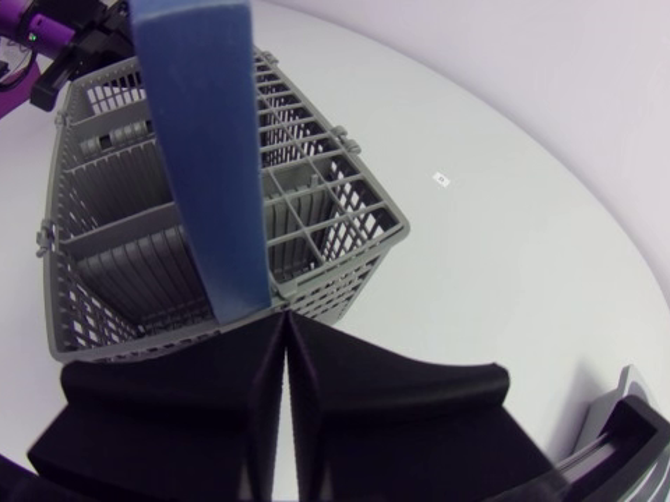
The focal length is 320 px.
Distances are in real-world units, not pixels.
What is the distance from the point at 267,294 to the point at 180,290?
97 millimetres

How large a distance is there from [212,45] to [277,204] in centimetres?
9.7

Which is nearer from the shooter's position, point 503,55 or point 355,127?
point 355,127

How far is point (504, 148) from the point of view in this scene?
0.398m

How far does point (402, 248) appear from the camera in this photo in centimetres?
27.3

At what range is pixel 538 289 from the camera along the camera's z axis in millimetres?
280

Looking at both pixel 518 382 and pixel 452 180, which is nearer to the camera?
pixel 518 382

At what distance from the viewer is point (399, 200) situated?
0.991ft

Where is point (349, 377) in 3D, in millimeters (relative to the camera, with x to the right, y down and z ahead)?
(3, 21, 50)

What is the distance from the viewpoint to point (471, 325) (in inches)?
9.68

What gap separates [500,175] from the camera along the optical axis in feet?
1.183

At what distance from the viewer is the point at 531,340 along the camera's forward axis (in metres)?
0.248

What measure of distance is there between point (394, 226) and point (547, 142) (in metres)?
0.504

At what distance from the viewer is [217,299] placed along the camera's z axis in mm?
84

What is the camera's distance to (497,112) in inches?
18.08

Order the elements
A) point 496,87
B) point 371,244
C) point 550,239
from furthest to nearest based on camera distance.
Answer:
point 496,87, point 550,239, point 371,244

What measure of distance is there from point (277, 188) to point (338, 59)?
422 millimetres

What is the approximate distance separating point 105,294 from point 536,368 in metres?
0.334

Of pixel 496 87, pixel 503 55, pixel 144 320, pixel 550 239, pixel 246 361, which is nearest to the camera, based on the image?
pixel 246 361

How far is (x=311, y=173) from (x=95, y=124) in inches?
5.89

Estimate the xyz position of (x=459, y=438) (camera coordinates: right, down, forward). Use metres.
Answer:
(0.019, 0.027, 0.037)

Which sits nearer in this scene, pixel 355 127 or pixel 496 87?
pixel 355 127

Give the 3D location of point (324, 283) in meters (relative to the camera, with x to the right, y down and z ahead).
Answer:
(-0.004, 0.012, 0.116)
